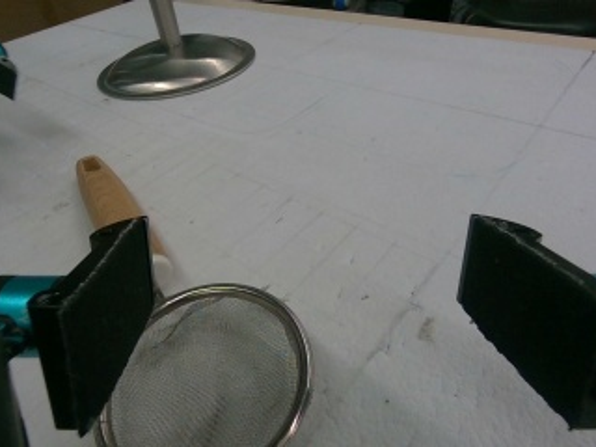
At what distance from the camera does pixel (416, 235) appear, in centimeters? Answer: 18.6 centimeters
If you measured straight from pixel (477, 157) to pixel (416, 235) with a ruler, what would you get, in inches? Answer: 2.9 inches
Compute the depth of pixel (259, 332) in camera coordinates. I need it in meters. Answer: 0.153 meters
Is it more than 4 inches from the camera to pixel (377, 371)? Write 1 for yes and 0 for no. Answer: 1
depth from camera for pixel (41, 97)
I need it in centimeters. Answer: 34.4 centimeters
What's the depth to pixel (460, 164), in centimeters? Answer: 22.4 centimeters
